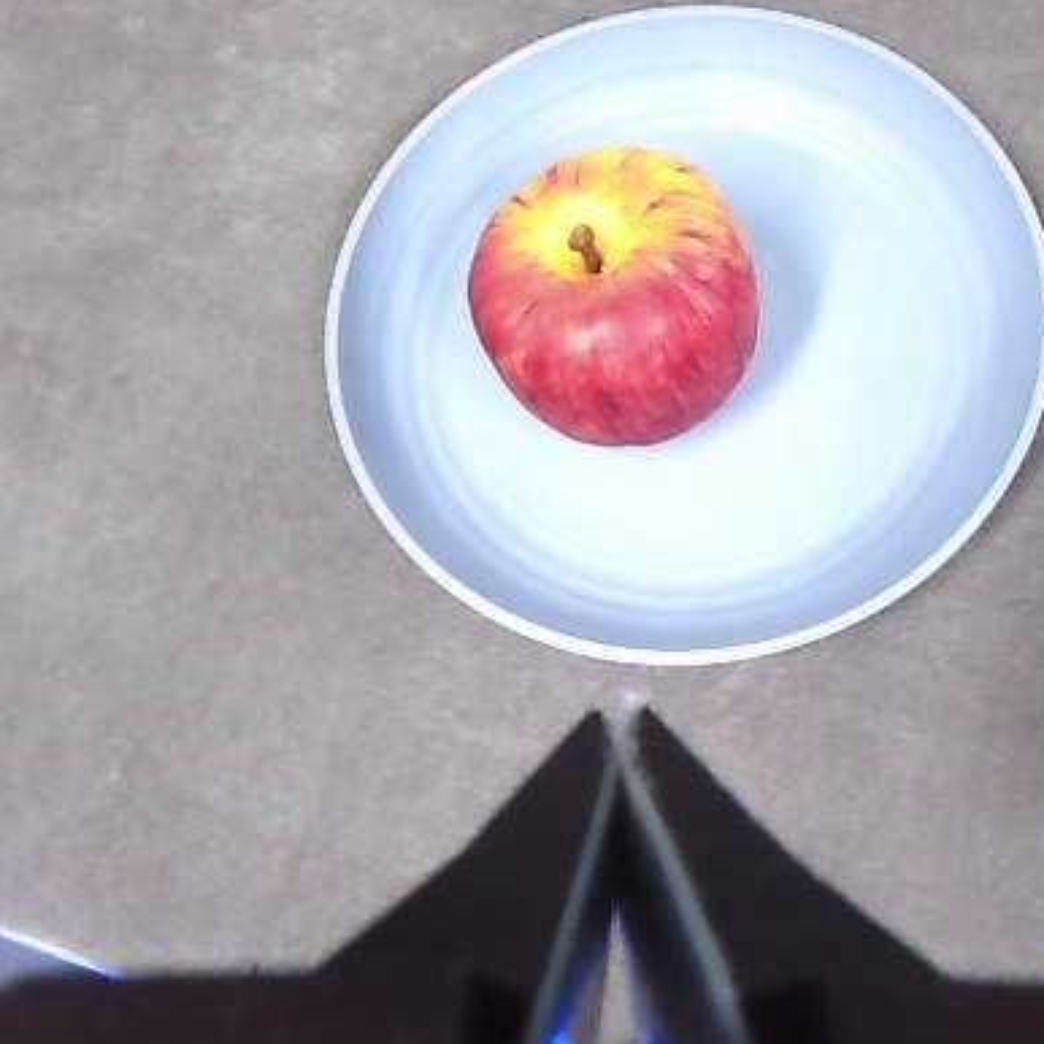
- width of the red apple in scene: 2.7 in.
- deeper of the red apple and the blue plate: The blue plate.
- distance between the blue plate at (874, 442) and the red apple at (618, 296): 3.7 in.
